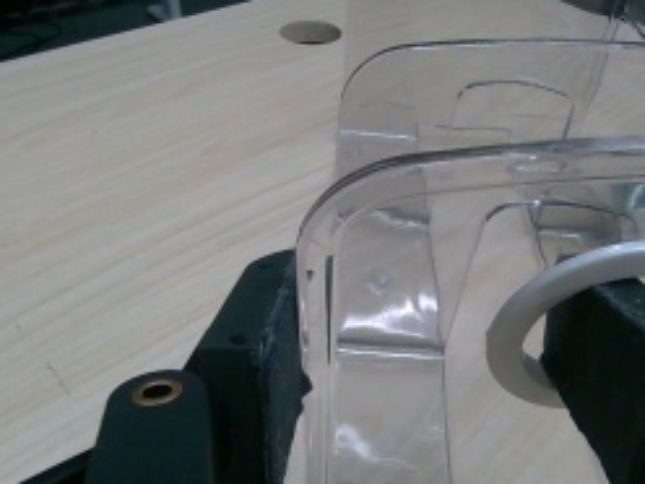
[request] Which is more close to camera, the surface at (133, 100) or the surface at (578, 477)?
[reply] The surface at (578, 477), it seems.
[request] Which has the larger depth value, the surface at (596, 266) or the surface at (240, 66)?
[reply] The surface at (240, 66) is the more distant one.
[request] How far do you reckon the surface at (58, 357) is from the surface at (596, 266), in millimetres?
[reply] Roughly 210 mm.
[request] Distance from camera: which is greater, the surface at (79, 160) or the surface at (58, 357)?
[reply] That would be the surface at (79, 160).
